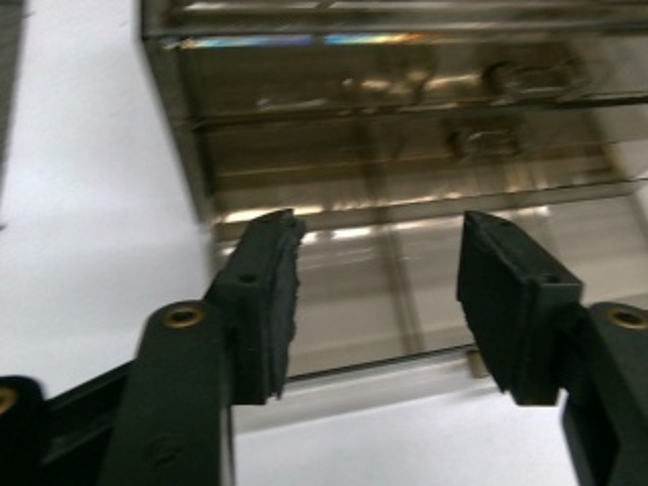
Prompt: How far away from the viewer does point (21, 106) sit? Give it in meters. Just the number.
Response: 0.212

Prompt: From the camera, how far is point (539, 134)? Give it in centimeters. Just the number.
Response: 17.9

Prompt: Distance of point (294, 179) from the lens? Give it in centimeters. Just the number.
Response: 21.1

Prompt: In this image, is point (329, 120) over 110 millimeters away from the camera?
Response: Yes.

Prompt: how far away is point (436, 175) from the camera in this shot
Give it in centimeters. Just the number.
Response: 22.2

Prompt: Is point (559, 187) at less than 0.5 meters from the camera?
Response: Yes.

